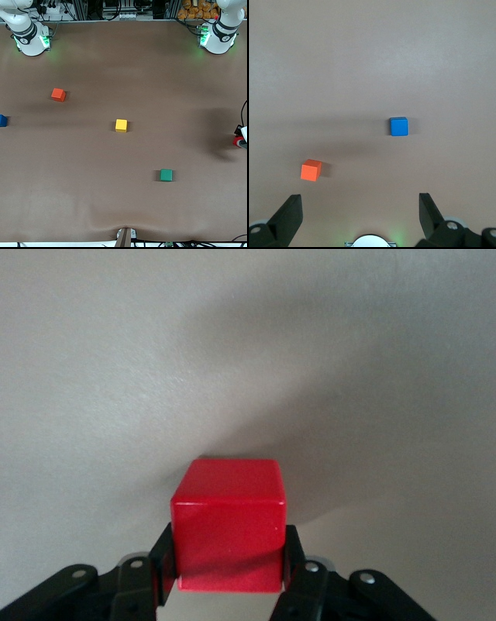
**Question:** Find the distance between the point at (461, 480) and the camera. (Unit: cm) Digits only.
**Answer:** 17.7

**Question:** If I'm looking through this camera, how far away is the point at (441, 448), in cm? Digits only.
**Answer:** 17.2

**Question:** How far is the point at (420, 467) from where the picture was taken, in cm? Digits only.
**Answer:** 17.5

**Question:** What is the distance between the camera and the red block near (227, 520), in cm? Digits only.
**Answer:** 13.2

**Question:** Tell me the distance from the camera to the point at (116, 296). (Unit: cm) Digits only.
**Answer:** 15.3

